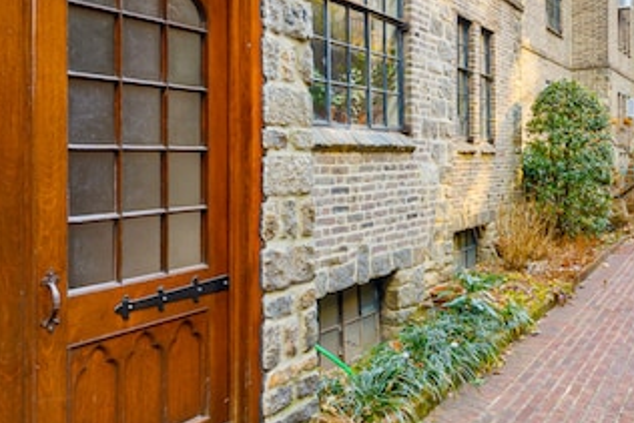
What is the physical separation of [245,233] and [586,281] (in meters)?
5.85

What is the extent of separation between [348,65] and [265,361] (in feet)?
8.85

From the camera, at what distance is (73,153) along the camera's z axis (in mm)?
2625

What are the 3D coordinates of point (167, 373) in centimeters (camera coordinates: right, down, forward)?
(-76, 83, 309)

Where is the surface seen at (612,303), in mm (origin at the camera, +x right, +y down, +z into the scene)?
(3495, 1078, 6389)

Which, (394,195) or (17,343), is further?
(394,195)

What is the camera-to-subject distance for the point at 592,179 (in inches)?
355

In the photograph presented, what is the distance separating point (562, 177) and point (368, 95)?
5.33 metres

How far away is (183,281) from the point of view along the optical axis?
10.2ft

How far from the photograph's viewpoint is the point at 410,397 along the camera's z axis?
3874mm

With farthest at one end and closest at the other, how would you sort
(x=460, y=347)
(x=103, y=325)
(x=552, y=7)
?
1. (x=552, y=7)
2. (x=460, y=347)
3. (x=103, y=325)

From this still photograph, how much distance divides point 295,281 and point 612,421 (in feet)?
7.72

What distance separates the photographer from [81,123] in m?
2.64

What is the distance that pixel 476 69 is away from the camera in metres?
7.69

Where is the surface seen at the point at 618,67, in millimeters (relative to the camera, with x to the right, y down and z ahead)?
(8704, -4148, 15011)

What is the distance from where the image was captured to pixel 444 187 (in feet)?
20.9

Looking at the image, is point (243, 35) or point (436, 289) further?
point (436, 289)

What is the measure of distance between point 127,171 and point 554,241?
7.89 m

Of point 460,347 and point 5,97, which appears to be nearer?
point 5,97

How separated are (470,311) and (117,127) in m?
3.91

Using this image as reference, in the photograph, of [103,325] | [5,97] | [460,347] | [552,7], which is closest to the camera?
[5,97]

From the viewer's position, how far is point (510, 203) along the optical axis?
882 cm

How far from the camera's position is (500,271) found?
7577mm
